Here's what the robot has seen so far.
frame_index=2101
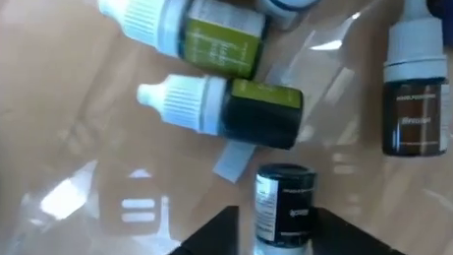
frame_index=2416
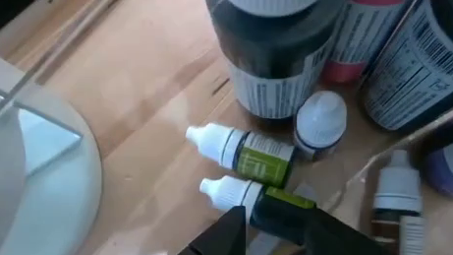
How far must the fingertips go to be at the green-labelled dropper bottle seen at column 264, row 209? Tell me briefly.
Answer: 0.8 inches in a straight line.
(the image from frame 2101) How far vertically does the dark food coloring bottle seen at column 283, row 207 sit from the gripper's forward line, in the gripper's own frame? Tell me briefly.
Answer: Looks like 0.5 inches up.
